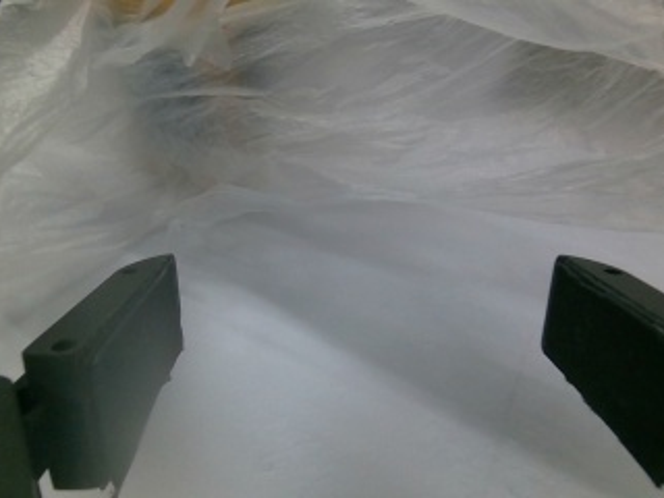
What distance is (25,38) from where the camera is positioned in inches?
7.75

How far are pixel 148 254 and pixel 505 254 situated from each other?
20.5cm

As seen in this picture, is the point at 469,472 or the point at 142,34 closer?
the point at 469,472

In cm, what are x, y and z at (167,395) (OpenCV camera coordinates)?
(-6.8, 6.1, 18.5)

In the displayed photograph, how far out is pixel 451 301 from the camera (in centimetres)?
22.5

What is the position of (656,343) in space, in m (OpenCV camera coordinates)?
(0.051, 0.015, 0.071)

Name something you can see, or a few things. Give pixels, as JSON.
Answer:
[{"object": "film", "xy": [420, 133]}]

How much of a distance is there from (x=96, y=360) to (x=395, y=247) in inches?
8.19

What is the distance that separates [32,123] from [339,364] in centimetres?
17.1

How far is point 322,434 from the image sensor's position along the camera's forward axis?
6.65 inches

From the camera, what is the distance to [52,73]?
0.202 meters

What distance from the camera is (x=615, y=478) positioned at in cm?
15.3

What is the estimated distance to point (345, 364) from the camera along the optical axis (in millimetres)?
196

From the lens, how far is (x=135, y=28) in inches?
10.20

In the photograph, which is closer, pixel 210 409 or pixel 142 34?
pixel 210 409

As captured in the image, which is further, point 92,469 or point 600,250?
point 600,250

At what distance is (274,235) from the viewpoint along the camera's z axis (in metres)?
0.274

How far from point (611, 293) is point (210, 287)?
0.638 feet
